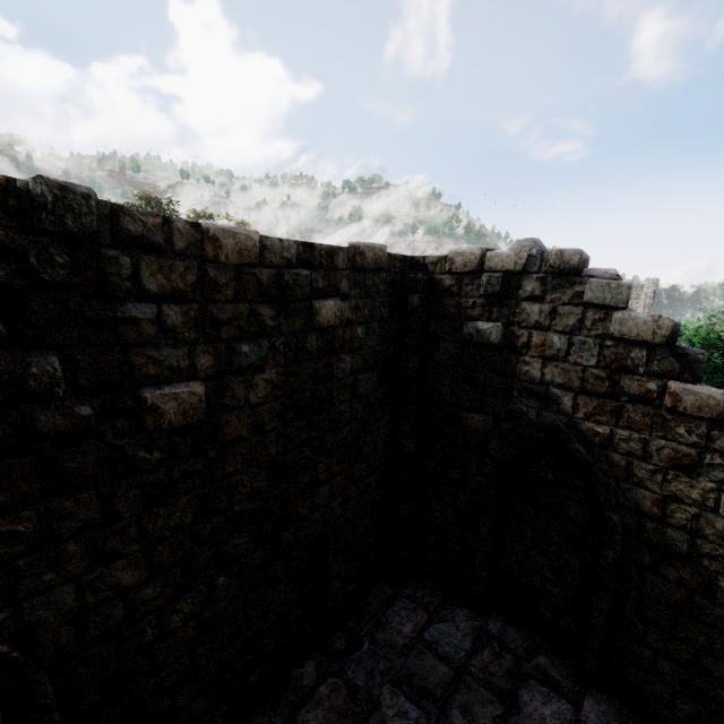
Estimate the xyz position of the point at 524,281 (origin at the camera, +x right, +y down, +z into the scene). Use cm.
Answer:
(266, -132, 592)

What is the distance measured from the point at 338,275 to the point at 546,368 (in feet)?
12.0

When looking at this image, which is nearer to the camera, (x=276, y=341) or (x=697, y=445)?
(x=276, y=341)

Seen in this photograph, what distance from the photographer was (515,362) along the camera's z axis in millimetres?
6145

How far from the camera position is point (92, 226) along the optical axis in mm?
2725

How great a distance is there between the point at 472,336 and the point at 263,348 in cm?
378

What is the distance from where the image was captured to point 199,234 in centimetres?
348

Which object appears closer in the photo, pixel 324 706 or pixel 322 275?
pixel 322 275

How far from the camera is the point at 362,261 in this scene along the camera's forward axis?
5.53 meters

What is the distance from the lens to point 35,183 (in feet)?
8.09

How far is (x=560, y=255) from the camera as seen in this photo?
18.0ft

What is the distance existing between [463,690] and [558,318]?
6.18 m

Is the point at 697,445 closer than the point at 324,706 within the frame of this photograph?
Yes

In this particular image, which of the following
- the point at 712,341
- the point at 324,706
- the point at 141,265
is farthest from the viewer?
the point at 712,341

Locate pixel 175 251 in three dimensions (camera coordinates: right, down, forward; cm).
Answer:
(-171, -102, 334)

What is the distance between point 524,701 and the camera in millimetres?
5738

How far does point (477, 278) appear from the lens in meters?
6.36

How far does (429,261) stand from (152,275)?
4.92m

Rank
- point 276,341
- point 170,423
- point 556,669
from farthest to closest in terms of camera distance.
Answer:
point 556,669, point 276,341, point 170,423

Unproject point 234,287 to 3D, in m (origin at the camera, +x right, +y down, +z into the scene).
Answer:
(-1.37, -0.80, 3.89)

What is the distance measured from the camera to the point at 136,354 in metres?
3.25

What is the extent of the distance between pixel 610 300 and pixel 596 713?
6.35 metres

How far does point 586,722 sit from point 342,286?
755 cm
